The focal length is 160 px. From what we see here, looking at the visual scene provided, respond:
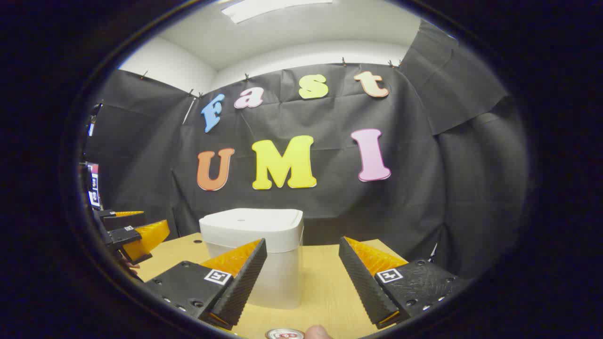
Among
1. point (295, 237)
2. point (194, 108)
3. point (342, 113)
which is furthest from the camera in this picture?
point (194, 108)

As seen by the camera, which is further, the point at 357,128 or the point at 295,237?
the point at 357,128

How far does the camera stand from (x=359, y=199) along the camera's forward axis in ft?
2.217

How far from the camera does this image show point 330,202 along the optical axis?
0.703 metres

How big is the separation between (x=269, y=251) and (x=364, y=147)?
0.662m

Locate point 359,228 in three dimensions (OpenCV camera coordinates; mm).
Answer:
(278, 298, 675)

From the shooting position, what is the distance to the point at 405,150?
0.639m

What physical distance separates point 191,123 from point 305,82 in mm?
998

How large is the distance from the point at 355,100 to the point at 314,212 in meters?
0.728

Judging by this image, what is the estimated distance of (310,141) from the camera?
2.497 feet

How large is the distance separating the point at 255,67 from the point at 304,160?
4.425 feet

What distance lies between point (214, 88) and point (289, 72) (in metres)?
0.942

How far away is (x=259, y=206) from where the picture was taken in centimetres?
77.1

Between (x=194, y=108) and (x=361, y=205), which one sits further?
(x=194, y=108)

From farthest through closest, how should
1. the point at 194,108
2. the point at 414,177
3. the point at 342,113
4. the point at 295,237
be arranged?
the point at 194,108 > the point at 342,113 > the point at 414,177 > the point at 295,237

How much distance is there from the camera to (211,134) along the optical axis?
35.19 inches

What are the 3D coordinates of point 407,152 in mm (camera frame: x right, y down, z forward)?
(535, -136, 636)

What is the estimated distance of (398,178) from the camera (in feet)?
2.108

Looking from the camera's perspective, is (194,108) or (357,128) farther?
(194,108)

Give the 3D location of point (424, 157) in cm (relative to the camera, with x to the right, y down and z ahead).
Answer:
(64.1, -10.6, 60.6)

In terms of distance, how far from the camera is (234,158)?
830 millimetres

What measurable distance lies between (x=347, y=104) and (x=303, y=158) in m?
0.441

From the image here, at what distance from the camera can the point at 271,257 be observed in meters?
0.214
